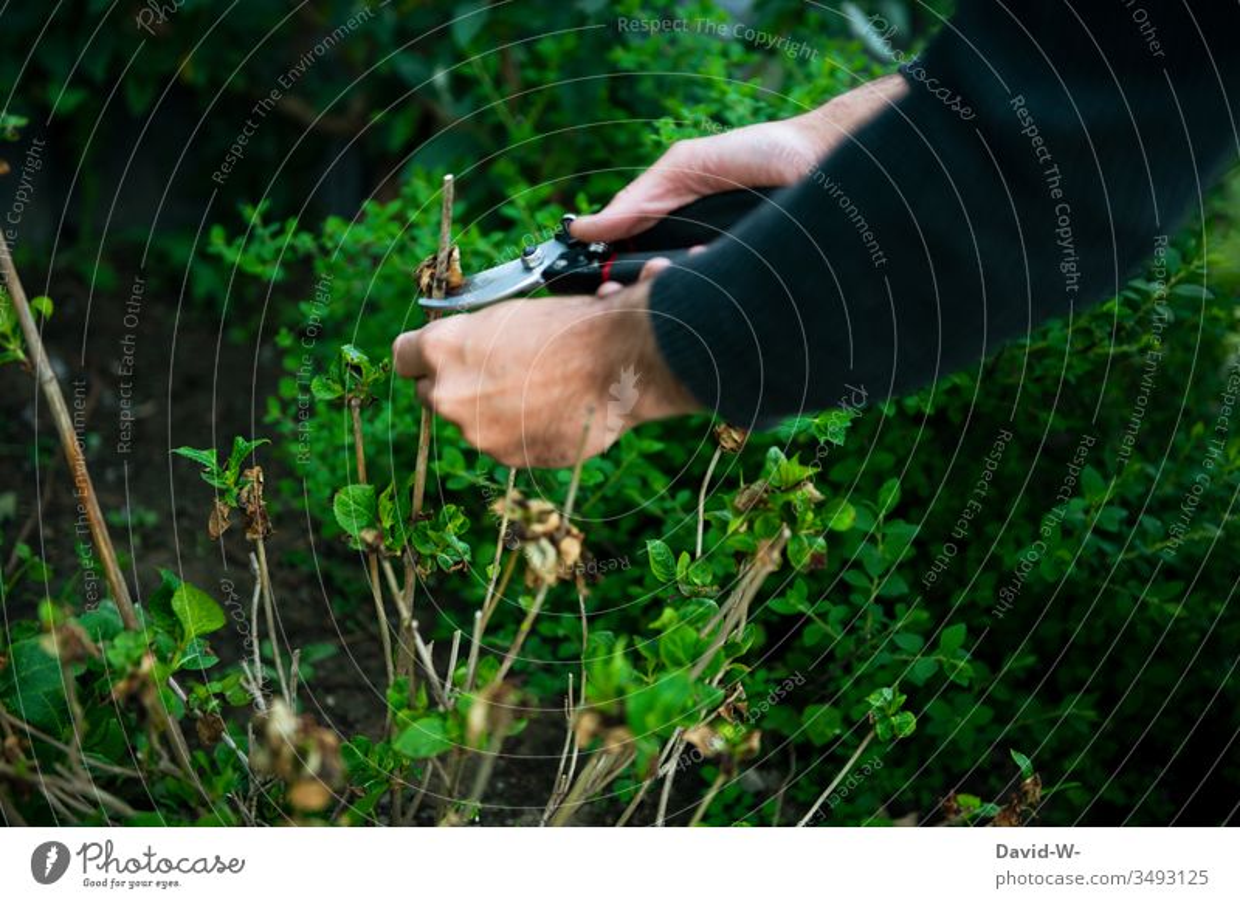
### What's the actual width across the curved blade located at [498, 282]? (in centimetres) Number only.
2

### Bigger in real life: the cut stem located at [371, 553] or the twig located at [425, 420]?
twig

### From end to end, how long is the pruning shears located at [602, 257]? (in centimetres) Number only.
20

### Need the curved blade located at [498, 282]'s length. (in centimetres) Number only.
8

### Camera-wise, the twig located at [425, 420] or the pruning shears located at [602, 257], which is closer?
twig

